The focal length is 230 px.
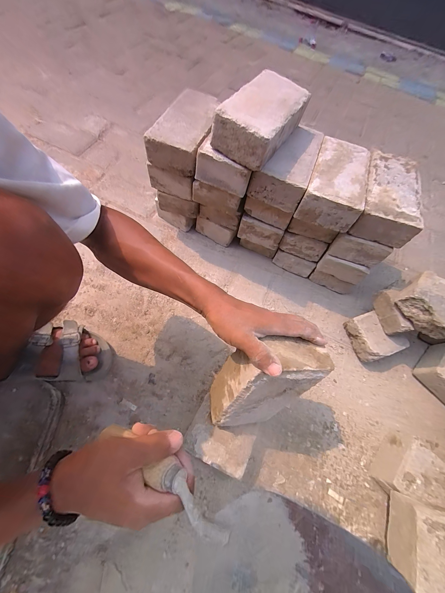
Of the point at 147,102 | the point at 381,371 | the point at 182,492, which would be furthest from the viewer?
the point at 147,102

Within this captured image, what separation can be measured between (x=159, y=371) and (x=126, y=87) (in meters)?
1.108

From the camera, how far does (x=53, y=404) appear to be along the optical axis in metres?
0.427

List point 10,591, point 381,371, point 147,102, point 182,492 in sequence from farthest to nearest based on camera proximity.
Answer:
point 147,102
point 381,371
point 10,591
point 182,492

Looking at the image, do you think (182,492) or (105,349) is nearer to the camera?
(182,492)

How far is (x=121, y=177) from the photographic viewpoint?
2.341ft

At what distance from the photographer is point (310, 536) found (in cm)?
15.5

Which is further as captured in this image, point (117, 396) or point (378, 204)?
point (117, 396)

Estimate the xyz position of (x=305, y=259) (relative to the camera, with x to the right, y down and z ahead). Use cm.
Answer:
(20.6, -9.3, 56.2)

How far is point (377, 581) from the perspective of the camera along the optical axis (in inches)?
4.90

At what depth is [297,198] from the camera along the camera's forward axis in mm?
420

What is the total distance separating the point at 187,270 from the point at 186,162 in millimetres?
269

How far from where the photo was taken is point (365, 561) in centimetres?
13.4

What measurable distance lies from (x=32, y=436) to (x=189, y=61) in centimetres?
154.3

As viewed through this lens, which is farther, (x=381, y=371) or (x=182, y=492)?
(x=381, y=371)

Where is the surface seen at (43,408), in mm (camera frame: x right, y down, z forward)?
(-339, 211, 426)

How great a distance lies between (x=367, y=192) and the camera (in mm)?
419

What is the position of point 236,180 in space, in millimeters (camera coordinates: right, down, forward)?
(27, -219, 424)

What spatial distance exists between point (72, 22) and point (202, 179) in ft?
4.445

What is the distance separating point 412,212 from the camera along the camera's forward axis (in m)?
0.403

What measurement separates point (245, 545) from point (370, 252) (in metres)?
0.500

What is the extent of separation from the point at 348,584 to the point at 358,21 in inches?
71.92

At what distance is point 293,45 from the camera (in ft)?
3.677
